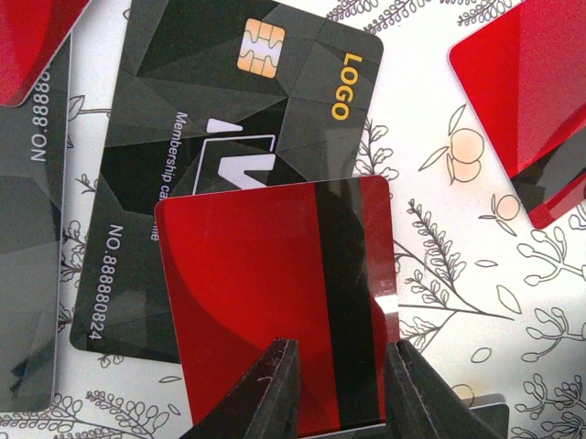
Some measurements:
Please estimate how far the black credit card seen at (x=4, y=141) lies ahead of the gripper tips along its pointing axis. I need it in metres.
0.006 metres
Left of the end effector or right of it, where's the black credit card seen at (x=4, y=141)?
left
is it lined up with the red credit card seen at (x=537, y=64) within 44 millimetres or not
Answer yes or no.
no
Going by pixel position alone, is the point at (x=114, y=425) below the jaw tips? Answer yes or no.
yes
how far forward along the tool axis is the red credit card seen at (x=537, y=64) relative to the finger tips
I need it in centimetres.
3.6 centimetres
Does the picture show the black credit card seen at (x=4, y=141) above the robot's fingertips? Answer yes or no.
yes
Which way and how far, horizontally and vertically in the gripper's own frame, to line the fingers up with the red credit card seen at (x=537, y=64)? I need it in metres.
right by 0.049 metres, up by 0.065 metres
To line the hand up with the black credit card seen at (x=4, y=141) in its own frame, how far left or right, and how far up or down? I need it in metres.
left by 0.069 metres, up by 0.052 metres
